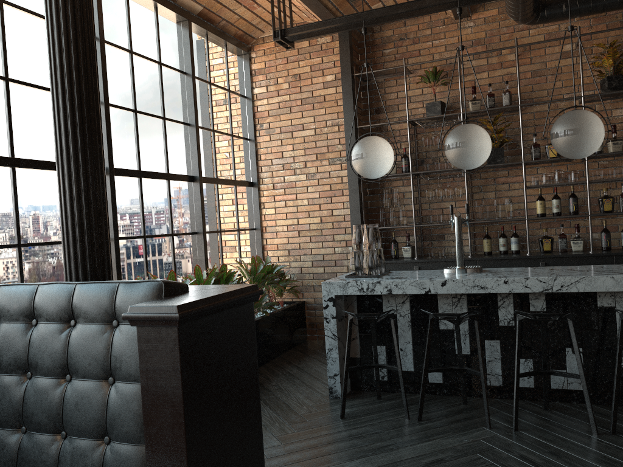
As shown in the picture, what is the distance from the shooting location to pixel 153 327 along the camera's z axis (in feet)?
4.87

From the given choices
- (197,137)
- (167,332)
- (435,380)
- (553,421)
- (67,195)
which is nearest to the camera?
(167,332)

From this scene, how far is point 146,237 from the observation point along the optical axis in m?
4.64

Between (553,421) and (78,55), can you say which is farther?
(553,421)

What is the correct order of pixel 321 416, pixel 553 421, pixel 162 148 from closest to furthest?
pixel 553 421, pixel 321 416, pixel 162 148

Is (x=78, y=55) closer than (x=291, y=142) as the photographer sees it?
Yes

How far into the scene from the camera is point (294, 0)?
537cm

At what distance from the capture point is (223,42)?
600 cm

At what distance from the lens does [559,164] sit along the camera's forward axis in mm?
5591

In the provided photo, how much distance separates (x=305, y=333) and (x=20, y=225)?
3.52m

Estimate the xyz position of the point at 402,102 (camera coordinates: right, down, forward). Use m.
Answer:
(1.04, -1.50, 6.18)

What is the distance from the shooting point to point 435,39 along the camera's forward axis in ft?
19.8

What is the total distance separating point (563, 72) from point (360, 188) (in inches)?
94.2

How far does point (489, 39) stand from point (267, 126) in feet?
8.63

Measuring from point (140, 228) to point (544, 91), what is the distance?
168 inches

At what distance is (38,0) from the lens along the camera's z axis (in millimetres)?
3742

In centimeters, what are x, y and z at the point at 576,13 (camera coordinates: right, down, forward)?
(242, -201, 492)

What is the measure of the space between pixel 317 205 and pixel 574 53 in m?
3.09

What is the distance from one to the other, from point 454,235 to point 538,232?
0.87 metres

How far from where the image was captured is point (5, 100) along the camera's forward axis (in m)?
3.47

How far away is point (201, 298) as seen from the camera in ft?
5.06

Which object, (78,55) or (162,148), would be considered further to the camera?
(162,148)

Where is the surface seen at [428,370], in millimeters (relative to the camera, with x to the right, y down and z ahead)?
(793, 928, 3651)
